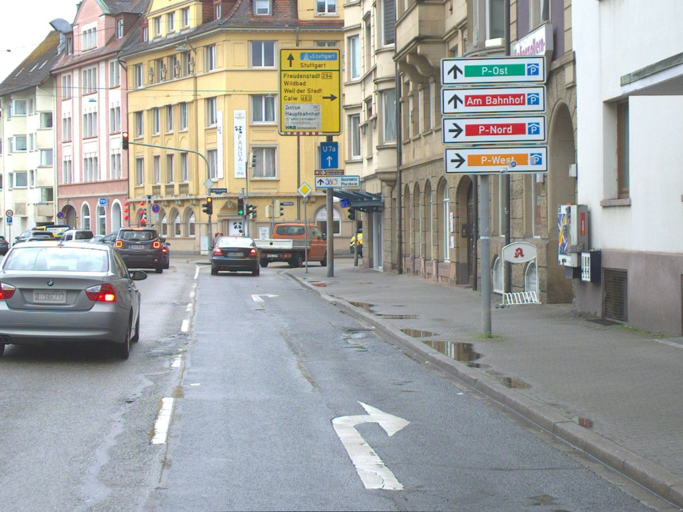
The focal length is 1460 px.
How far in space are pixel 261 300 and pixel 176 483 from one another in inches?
876

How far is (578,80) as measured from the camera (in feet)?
84.1

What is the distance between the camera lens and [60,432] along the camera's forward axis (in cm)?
1118

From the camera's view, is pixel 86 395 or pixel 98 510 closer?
pixel 98 510

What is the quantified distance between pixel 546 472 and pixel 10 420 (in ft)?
14.5

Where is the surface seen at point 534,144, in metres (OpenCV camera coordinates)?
(2.76, -1.59, 20.97)

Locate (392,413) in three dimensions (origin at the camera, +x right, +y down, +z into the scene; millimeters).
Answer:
(445, 1378, 12869)

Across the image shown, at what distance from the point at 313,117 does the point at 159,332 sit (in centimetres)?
2670

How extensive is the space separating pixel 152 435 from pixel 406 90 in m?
40.5

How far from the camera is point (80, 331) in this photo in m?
16.3

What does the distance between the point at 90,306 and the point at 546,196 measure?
48.6 feet

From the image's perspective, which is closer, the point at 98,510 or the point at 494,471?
the point at 98,510

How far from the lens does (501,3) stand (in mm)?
31328

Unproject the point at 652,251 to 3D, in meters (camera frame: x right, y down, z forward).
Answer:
(4.51, -0.06, 21.23)

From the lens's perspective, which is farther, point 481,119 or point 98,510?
point 481,119

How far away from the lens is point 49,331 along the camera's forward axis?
1625cm

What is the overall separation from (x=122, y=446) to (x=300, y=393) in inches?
152

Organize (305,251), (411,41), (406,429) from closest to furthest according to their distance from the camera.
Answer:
(406,429) < (411,41) < (305,251)

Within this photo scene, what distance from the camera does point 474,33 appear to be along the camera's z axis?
36.5 meters

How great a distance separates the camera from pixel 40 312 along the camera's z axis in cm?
1628

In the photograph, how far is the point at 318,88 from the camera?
156 feet

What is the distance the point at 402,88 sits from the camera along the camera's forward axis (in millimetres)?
50139

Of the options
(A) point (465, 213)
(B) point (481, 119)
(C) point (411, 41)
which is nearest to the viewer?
(B) point (481, 119)
